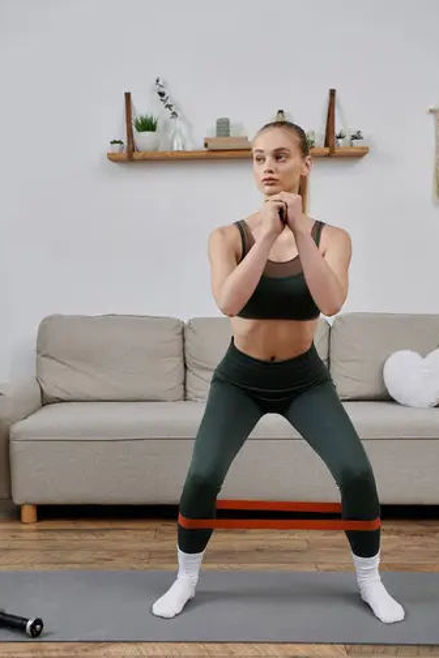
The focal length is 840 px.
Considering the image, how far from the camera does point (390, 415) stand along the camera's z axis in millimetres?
3513

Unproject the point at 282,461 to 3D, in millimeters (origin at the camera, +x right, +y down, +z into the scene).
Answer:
(259, 542, 3430)

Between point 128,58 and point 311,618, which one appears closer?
point 311,618

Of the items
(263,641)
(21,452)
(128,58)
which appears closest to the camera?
(263,641)

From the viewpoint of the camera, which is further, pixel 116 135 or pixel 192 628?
pixel 116 135

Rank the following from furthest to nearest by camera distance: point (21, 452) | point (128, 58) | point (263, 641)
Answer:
point (128, 58) → point (21, 452) → point (263, 641)

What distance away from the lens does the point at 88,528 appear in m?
3.41

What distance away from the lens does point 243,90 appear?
423cm

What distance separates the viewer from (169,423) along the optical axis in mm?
3450

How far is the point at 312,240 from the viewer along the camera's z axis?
7.33 feet

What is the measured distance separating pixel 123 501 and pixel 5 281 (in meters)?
1.45

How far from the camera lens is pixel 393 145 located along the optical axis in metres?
4.25

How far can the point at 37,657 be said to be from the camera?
2.15 m

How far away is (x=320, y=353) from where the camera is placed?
4.02 metres

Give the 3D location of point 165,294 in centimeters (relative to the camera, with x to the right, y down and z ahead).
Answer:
(-28, -18, 430)

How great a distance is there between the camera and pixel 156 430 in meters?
3.44

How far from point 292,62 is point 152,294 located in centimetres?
136

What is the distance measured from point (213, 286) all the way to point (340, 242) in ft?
1.26

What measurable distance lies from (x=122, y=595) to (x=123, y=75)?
2691 millimetres

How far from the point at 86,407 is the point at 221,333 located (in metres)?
0.75

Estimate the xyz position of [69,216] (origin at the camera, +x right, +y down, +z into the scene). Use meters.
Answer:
(-0.76, -0.58, 4.27)

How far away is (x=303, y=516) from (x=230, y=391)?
1372 millimetres

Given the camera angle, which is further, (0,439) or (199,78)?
(199,78)
